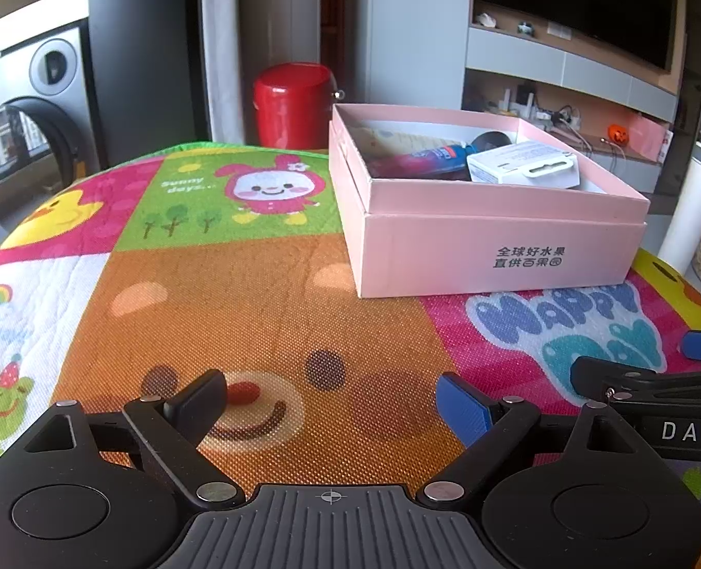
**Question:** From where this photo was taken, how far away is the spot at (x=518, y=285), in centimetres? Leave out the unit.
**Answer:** 21.8

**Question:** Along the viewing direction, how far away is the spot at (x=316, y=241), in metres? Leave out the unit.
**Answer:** 0.259

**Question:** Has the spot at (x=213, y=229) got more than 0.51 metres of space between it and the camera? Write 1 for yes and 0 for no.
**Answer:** 0

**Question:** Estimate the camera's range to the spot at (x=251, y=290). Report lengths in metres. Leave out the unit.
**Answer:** 0.213

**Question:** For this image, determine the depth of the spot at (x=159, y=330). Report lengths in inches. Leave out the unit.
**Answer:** 7.2

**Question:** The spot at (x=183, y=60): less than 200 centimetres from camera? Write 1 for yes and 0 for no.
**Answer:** 1

